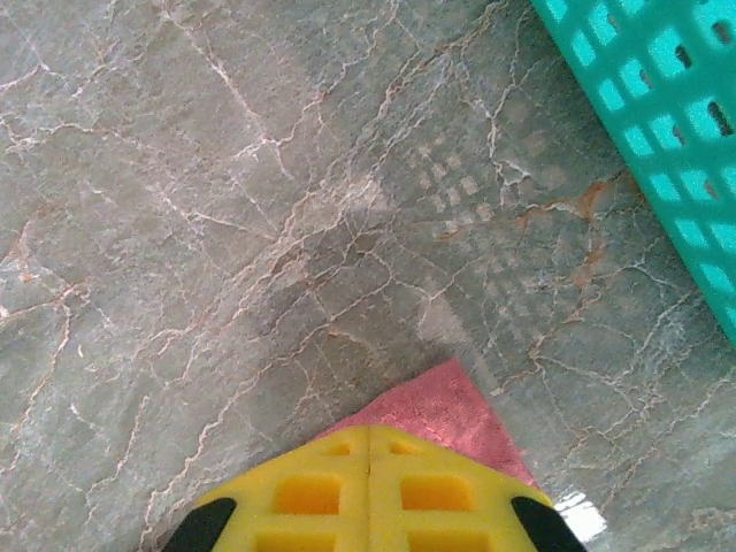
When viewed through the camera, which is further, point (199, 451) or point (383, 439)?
point (199, 451)

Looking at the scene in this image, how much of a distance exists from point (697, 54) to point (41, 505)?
163 millimetres

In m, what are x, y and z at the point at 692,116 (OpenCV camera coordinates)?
(0.055, -0.027, 0.077)

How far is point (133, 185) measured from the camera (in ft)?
0.348

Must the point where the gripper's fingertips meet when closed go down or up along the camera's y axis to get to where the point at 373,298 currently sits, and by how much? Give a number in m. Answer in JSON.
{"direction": "up", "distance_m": 0.029}

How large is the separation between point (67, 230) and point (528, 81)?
116mm

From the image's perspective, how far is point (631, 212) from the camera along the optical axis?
0.108 metres

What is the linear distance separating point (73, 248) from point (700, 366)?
155mm

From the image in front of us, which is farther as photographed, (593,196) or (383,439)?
(593,196)

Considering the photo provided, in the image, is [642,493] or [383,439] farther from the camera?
[642,493]

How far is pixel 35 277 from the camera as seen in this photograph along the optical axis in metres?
0.106

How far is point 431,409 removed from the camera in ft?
0.351

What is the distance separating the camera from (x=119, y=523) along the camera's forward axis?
10.9 cm

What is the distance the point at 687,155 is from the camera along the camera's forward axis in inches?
3.31

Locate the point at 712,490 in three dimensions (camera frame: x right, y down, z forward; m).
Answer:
(0.084, 0.054, 0.111)

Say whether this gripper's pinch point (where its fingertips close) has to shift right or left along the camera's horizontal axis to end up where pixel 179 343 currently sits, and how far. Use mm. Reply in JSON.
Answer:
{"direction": "left", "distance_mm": 47}

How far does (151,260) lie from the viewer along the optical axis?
0.350 ft

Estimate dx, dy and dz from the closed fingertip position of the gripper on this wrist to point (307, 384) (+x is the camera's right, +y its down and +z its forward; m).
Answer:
(-0.016, -0.008, 0.015)

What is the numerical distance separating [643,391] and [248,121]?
116 millimetres

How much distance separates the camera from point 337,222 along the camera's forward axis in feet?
0.351

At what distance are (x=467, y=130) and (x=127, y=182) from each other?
82mm

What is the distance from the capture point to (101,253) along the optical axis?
4.19 inches

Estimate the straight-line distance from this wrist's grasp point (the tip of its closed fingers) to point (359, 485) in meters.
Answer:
0.028

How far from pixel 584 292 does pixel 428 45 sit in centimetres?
7.0

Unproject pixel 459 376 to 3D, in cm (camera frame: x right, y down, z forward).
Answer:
(2.1, 2.5, 10.8)
